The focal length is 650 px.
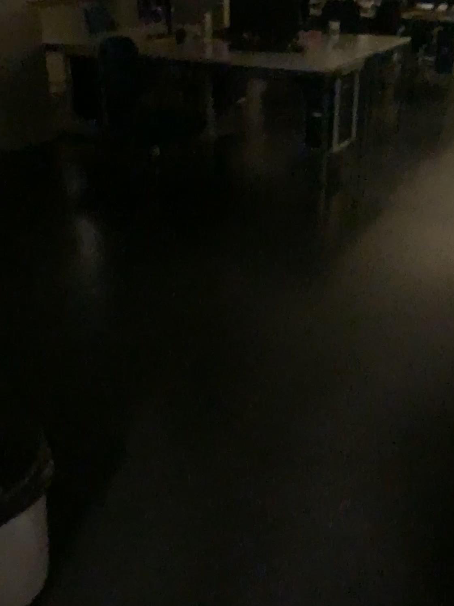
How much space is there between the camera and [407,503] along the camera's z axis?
5.85ft

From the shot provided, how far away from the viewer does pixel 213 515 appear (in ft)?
5.82

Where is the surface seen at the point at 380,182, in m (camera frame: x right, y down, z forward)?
(0.97, -0.77, 4.09)

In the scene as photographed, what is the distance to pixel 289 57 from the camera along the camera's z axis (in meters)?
4.24

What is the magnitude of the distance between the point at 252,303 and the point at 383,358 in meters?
0.65

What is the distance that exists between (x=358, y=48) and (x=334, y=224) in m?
1.61

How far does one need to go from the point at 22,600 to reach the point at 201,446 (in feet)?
2.20

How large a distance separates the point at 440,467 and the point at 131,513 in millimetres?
892

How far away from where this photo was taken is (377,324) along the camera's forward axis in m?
2.61

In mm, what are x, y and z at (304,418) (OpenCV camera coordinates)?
(251, 375, 2118)

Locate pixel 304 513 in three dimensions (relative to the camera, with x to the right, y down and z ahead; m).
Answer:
(0.21, 0.57, 1.77)

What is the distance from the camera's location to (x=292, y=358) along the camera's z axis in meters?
2.43

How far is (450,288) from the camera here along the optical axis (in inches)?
113

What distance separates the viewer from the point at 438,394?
219cm

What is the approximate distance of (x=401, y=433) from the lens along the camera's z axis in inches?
80.1

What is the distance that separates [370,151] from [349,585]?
11.8 ft

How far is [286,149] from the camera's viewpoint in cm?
479
